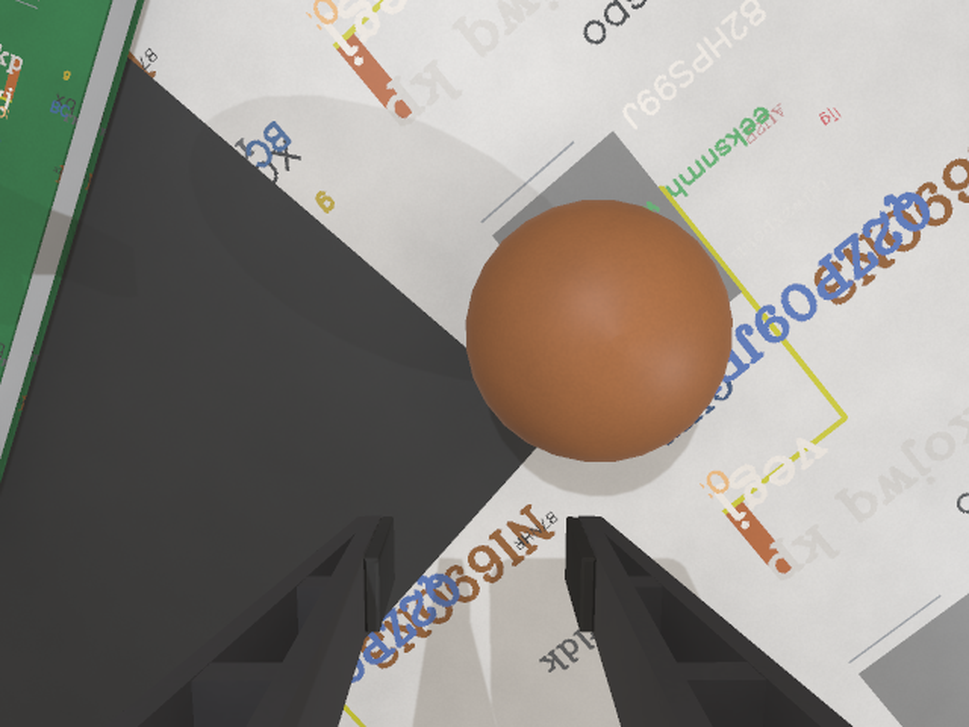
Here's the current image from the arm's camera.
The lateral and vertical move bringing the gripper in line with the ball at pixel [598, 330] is 0.02 m to the right and 0.04 m up.
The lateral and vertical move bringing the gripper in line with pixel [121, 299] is 0.11 m to the left and 0.05 m up.
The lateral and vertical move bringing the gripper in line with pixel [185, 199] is 0.09 m to the left and 0.08 m up.
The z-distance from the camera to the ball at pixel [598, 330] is 0.12 m.
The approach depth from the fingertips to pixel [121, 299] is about 0.08 m.
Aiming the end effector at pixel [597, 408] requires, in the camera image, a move up.
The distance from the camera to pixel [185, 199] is 0.18 m.
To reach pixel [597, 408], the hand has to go right.
